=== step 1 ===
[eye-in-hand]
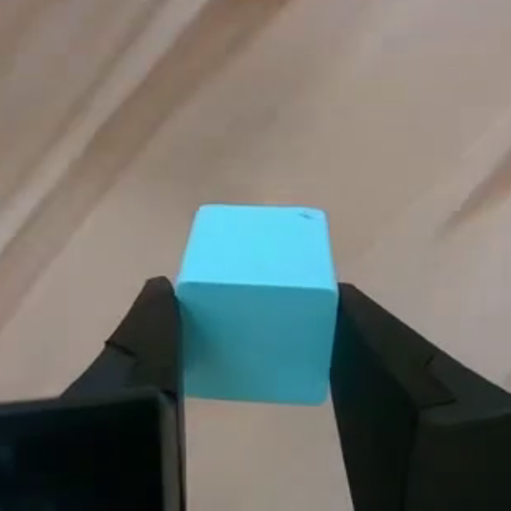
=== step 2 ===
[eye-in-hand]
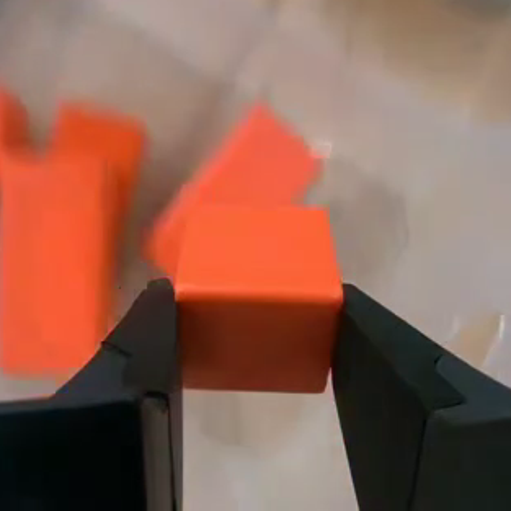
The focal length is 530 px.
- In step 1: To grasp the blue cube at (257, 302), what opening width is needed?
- 2.9 centimeters
